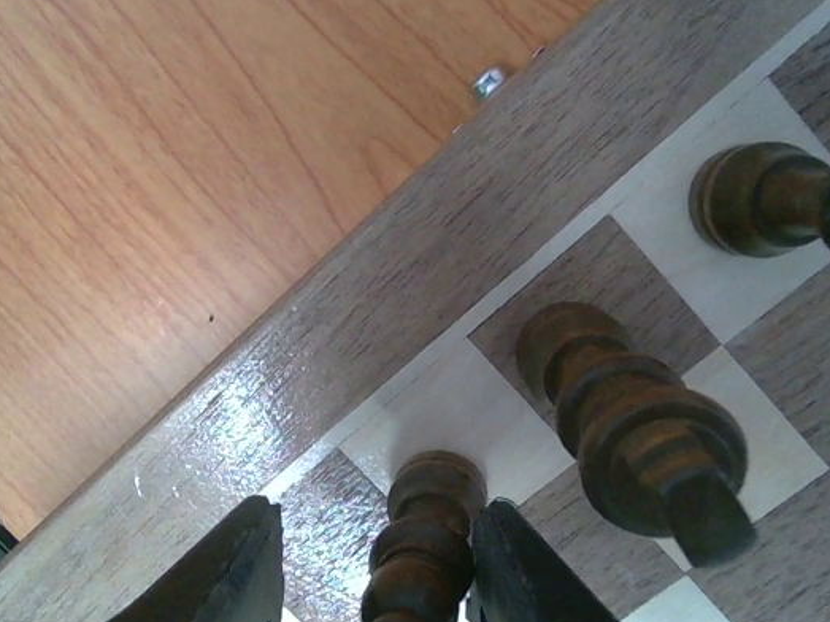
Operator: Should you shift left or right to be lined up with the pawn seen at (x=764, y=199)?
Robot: right
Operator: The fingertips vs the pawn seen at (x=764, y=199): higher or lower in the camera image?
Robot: lower
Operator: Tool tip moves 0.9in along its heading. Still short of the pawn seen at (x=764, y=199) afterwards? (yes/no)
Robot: no
